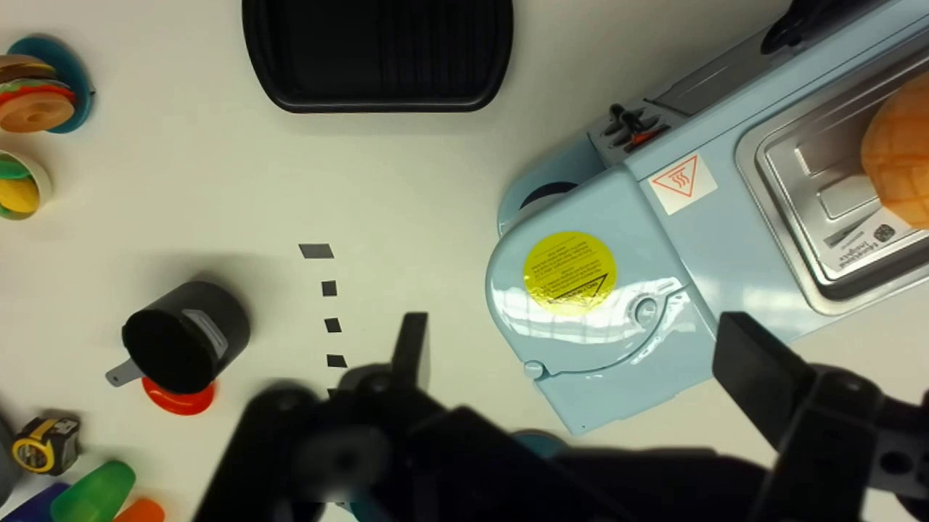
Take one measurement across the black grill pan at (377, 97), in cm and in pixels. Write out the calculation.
True size ≈ 25.9 cm
Opposite edges: (250, 56), (509, 56)
Size in the image = 509 - 250 = 259 px
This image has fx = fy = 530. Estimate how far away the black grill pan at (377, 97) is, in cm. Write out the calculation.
Depth = focal length * true size / size in the image = 530 * 25.9 / 259 = 53.0 cm
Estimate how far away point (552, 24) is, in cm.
50.6
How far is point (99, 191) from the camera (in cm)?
63.1
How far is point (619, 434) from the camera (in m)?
0.67
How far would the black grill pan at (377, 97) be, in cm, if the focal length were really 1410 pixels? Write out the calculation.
Depth = focal length * true size / size in the image = 1410 * 25.9 / 259 = 141.0 cm
